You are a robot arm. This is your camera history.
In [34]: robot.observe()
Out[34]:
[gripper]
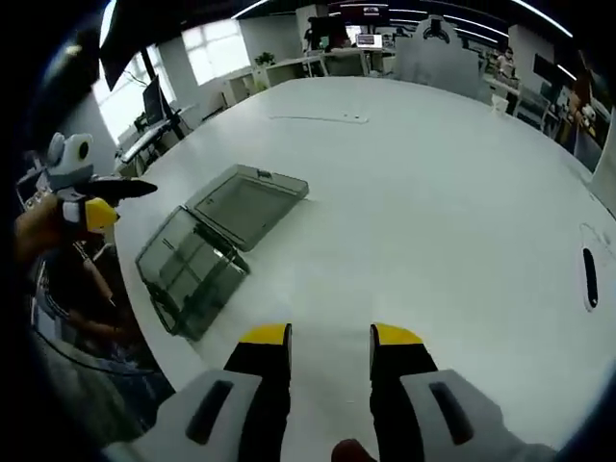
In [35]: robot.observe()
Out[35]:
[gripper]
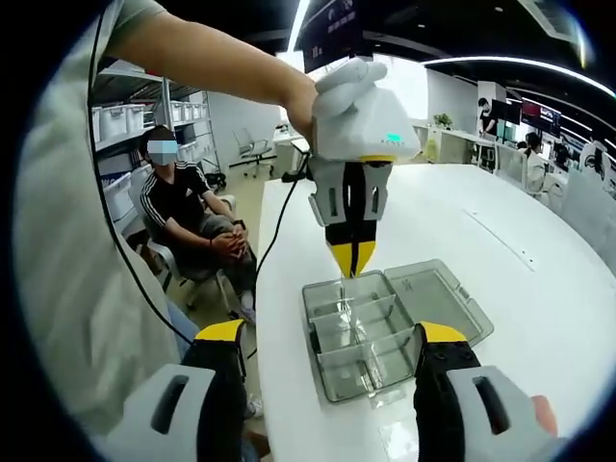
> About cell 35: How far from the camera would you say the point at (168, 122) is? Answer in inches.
54.9
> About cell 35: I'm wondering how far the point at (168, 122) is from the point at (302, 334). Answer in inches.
92.4
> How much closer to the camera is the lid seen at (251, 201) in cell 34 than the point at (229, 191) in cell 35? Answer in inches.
102.1
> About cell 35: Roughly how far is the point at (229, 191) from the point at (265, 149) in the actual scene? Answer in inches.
45.9
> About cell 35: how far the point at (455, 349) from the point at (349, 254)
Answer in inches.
5.8
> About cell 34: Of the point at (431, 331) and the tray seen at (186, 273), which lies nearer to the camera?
point at (431, 331)
